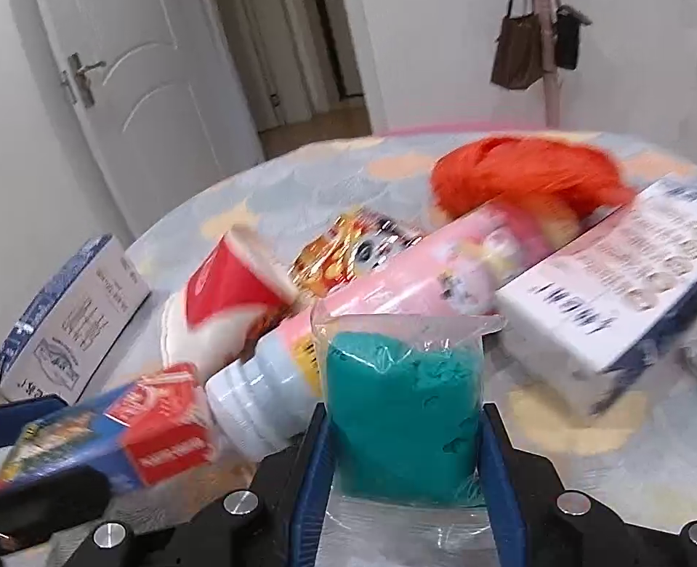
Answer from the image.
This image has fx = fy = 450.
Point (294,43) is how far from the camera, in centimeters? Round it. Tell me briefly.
From the viewpoint of this photo, point (294,43) is 290 centimeters away.
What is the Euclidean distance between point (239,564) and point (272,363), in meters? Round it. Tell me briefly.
Point (272,363) lies at a distance from point (239,564) of about 0.11 meters.
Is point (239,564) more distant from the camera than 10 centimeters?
No.
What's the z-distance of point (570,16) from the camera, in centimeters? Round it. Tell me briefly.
Along the camera's viewing axis, point (570,16) is 109 centimeters out.
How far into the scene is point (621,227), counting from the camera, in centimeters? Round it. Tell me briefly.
Point (621,227) sits 17 centimeters from the camera.
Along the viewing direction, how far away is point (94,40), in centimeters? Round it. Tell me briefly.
Point (94,40) has a depth from the camera of 117 centimeters.
